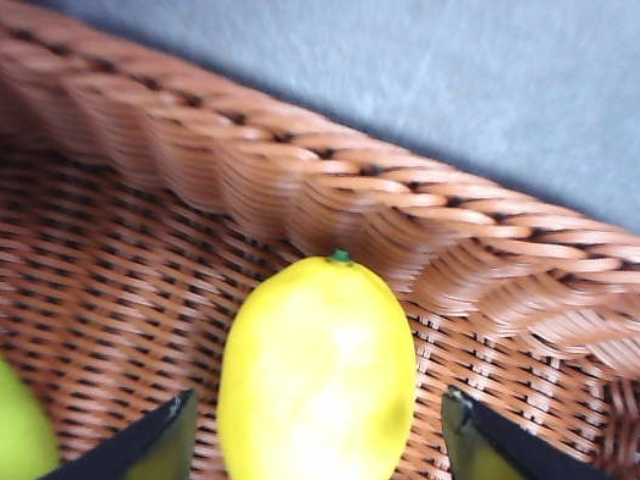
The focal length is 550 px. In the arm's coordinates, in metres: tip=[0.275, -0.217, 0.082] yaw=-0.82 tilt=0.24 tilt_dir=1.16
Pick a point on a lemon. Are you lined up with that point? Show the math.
Lemon: pixel (314, 393)
Spot straight below the gripper: (323, 395)
Error right in the picture: about -0.003 m
Error up in the picture: about 0.000 m
Picture right, in the arm's axes = (cos(yaw), sin(yaw)) = (cos(-0.82), sin(-0.82)) = (0.682, -0.731)
Picture up, in the arm's axes = (-sin(yaw), cos(yaw)) = (0.731, 0.682)
Move = error right * picture right + error up * picture up = -0.003 * (0.682, -0.731) + 0.000 * (0.731, 0.682) = (-0.002, 0.002) m
Goal = tip + move = (0.275, -0.217) + (-0.002, 0.002) = (0.273, -0.215) m
Length of the move = sqrt((-0.002)^2 + 0.002^2) = 0.003 m
Lined up (within 0.02 m)? 0.003 < 0.02, so yes
